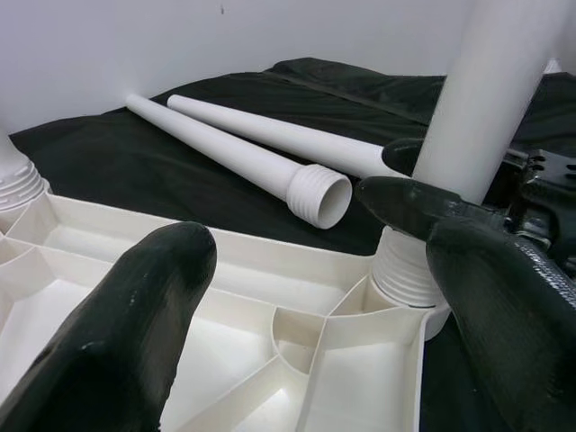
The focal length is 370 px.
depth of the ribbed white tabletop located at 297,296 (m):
0.277
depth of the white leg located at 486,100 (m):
0.154
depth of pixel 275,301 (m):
0.273
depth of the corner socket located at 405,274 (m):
0.212
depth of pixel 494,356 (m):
0.073
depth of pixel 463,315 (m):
0.084
